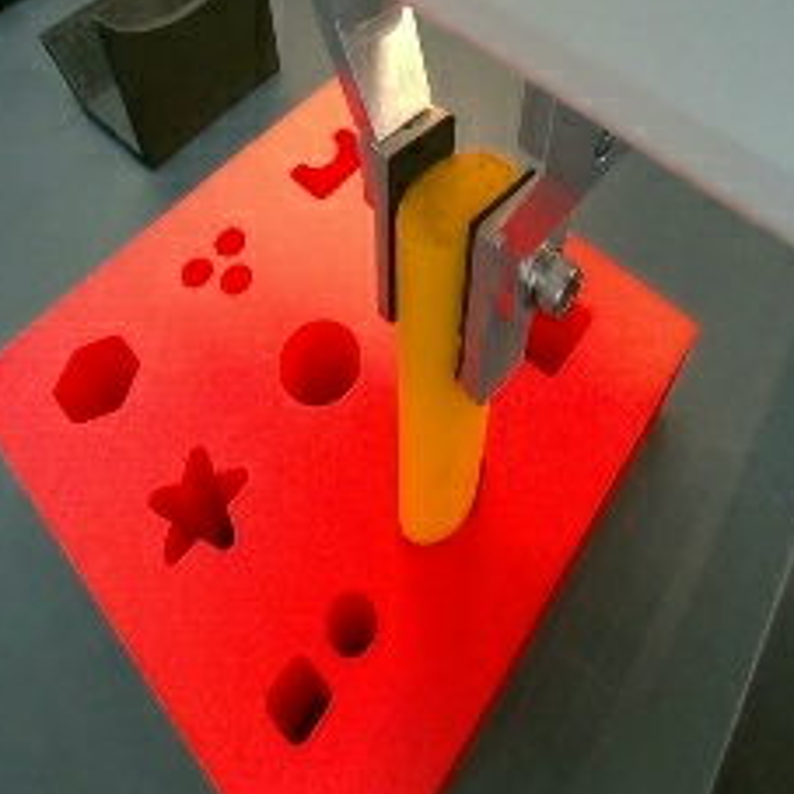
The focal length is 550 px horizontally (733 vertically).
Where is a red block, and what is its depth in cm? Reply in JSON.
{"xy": [229, 508], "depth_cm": 20.8}
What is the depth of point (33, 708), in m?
0.227
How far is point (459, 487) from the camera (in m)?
0.184
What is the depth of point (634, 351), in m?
0.238
